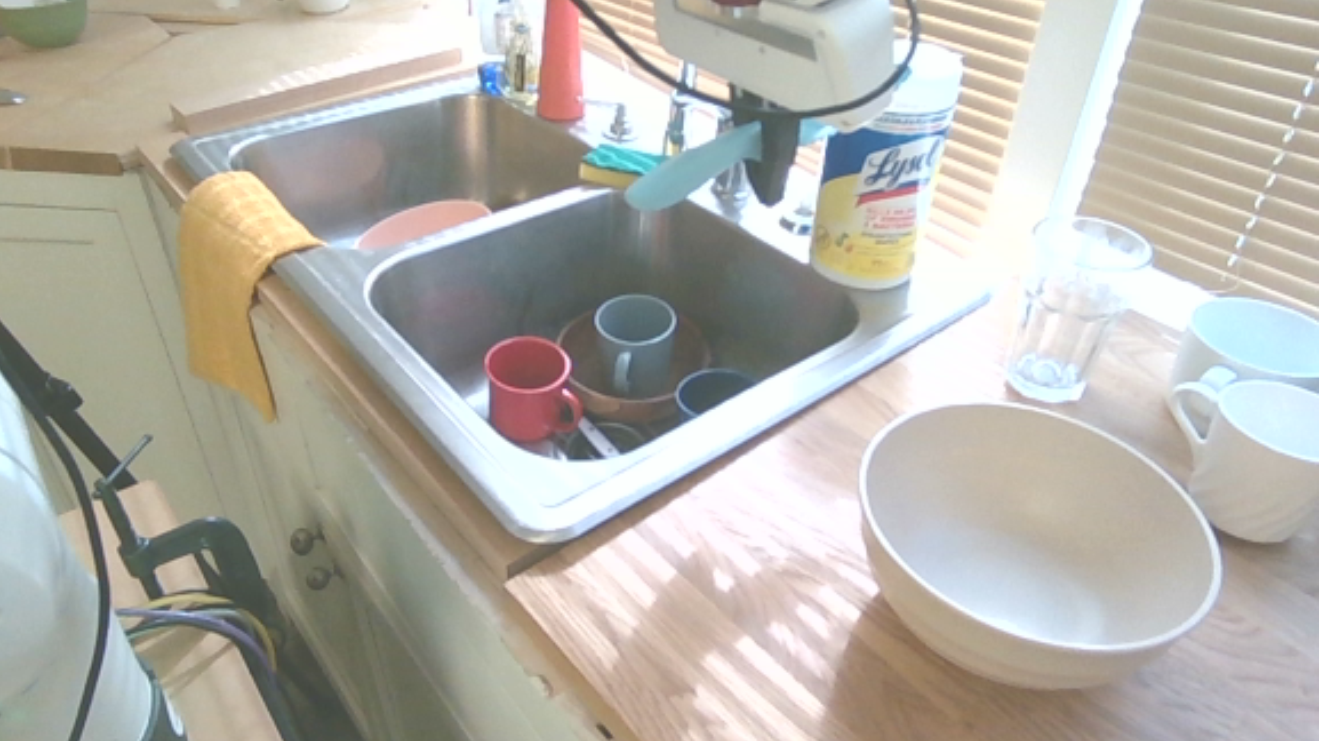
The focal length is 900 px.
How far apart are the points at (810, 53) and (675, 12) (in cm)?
13.6
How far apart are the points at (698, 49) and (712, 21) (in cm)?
3.1
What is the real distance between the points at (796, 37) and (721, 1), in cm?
5.5
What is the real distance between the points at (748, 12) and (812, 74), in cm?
6.4
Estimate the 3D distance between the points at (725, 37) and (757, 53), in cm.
3.2
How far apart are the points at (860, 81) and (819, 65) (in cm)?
3.0
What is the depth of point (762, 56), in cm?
56.9
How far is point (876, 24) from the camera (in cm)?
49.8
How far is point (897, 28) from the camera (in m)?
0.506
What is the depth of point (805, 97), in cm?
55.1
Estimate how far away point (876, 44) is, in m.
0.503
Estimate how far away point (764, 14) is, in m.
0.551
